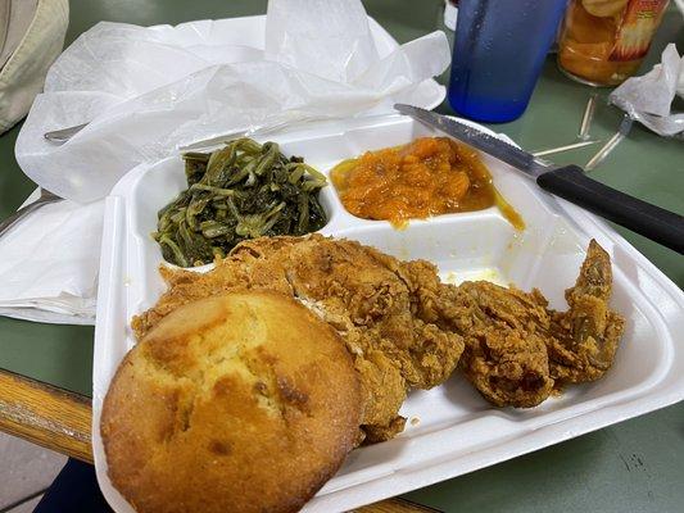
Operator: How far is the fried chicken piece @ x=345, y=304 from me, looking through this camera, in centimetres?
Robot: Roughly 33 centimetres from the viewpoint.
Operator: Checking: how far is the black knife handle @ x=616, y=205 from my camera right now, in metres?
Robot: 0.34 metres or so.
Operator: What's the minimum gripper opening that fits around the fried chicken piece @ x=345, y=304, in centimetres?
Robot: Looks like 8 centimetres.
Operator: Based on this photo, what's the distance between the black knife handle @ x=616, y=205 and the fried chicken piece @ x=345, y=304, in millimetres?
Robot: approx 121 millimetres
